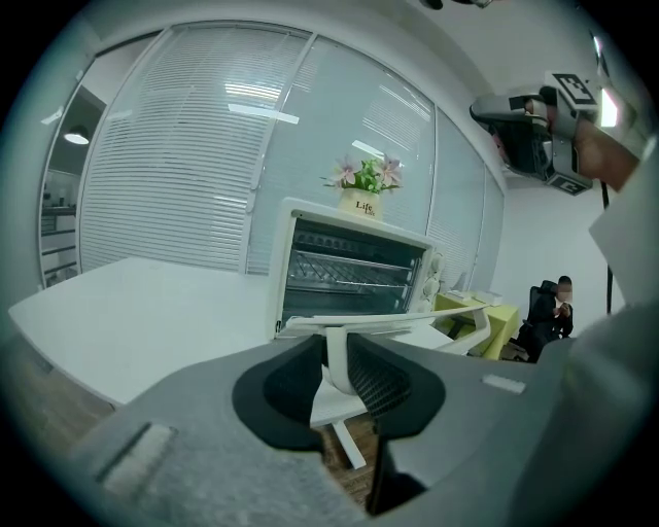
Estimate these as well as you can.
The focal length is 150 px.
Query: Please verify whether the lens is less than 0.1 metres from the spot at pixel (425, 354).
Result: yes
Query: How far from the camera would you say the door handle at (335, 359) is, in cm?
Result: roughly 10.3 centimetres
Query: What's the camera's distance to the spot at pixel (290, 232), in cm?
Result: roughly 24.3 centimetres
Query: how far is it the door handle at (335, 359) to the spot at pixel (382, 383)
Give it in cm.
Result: roughly 4.2 centimetres
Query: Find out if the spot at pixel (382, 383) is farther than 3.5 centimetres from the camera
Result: yes
